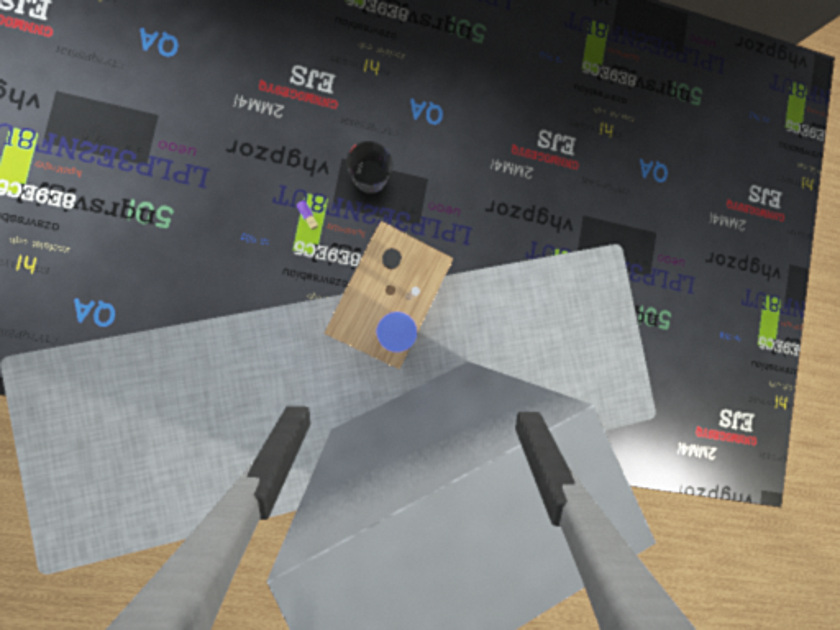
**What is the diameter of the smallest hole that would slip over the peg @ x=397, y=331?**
approximately 3.6 cm

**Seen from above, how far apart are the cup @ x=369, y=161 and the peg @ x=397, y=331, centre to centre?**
approximately 17.4 cm

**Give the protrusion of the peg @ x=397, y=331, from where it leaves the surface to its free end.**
approximately 6.0 cm

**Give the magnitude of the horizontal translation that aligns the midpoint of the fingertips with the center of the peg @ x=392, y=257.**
approximately 10.5 cm

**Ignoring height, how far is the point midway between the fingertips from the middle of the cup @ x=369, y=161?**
approximately 20.4 cm

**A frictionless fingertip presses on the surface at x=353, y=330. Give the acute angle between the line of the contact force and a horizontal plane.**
approximately 90 degrees

